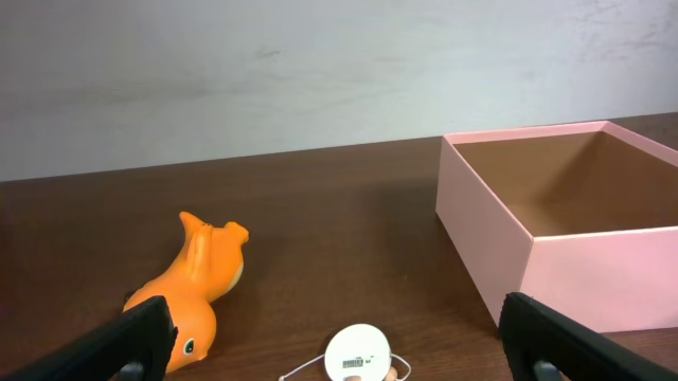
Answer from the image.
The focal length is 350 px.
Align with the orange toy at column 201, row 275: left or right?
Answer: My answer: left.
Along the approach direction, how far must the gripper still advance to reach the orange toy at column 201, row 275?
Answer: 0.148m ahead.
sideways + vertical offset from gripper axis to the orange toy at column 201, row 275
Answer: The gripper should go 0.112m to the left and 0.112m down.
